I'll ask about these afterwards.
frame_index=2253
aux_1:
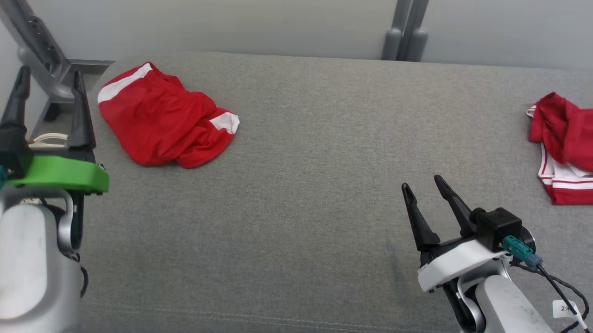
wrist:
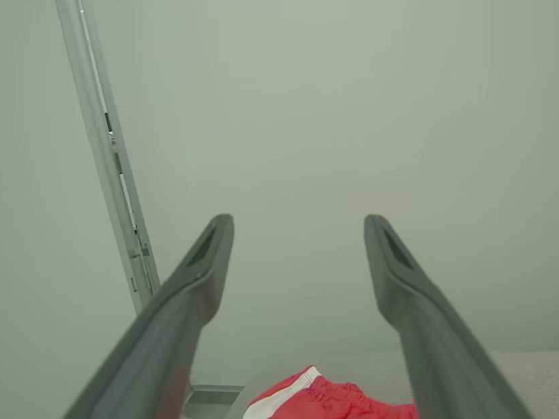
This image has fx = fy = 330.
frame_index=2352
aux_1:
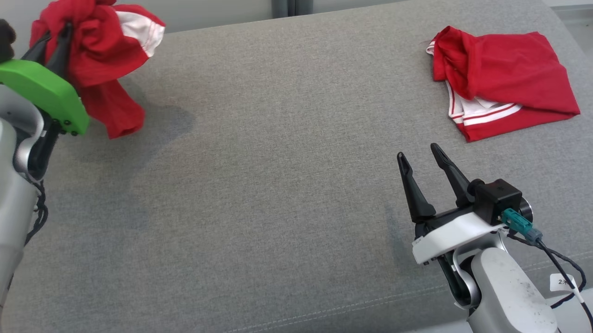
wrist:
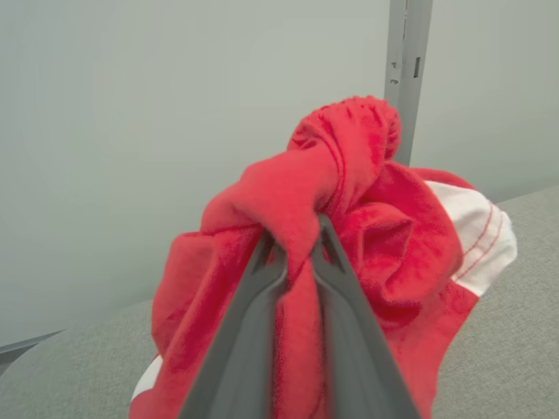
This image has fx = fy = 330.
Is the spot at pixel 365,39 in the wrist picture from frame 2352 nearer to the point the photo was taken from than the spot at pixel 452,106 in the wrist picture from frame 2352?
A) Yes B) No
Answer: A)
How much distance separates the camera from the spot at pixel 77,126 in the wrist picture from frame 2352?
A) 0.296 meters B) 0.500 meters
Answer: B)
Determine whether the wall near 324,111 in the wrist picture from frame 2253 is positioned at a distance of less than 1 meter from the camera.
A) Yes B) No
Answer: A)
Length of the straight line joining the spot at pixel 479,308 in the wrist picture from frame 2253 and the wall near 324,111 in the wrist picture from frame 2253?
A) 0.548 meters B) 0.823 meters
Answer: A)
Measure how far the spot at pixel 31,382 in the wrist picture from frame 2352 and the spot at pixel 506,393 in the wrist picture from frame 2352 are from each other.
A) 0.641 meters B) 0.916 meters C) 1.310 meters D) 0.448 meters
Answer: D)
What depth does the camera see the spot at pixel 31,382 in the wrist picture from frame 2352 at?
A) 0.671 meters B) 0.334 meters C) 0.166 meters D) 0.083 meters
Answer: B)
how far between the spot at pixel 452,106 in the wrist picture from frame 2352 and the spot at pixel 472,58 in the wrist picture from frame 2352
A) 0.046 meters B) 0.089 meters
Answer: B)
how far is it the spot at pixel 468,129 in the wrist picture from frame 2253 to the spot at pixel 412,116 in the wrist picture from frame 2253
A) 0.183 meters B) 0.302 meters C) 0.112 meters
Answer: C)
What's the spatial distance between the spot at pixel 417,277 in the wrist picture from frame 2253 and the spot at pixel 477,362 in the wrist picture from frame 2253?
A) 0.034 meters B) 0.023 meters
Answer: B)
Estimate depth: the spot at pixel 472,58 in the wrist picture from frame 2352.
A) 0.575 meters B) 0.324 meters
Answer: A)
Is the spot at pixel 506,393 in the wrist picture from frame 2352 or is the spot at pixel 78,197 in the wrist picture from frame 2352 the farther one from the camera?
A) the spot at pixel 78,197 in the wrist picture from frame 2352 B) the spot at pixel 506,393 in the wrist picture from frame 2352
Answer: A)
